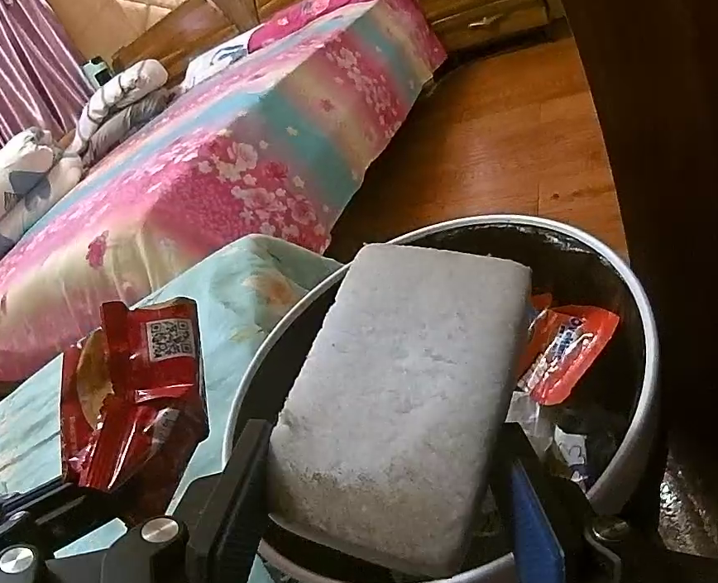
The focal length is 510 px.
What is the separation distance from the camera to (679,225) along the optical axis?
0.999 ft

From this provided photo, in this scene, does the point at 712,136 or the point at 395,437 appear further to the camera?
the point at 712,136

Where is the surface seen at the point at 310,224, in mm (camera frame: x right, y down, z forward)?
(-96, -133, 1017)

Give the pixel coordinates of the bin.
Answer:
(645,395)

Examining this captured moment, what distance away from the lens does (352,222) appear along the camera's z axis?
1.365 metres

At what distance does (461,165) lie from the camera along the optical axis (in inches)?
53.30

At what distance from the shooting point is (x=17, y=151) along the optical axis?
1416 millimetres

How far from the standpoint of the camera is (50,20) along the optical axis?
237.8cm

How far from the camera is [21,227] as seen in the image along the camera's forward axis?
4.817ft

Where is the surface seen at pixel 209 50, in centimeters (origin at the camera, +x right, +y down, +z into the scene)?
(-73.6, -117.6, 224.8)

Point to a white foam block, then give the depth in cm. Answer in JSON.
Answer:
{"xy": [409, 387], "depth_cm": 10.5}

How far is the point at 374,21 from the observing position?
4.961 feet

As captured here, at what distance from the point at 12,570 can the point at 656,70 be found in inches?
13.57

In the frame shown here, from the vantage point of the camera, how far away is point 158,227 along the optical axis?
753 mm

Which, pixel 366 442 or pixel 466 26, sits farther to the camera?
pixel 466 26

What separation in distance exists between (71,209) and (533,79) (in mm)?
1480

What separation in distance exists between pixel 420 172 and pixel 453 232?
1228 mm

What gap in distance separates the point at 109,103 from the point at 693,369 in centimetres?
213.8

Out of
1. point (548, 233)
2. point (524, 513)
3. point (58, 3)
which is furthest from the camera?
point (58, 3)
